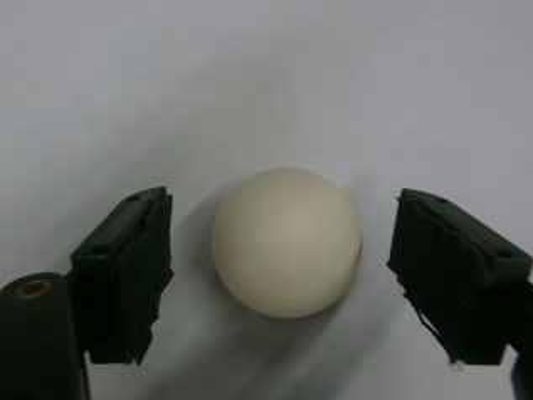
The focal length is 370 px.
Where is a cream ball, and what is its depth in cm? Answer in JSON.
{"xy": [288, 242], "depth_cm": 8.0}
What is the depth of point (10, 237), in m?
0.113
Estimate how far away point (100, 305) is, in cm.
6.7
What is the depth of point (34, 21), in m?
0.138
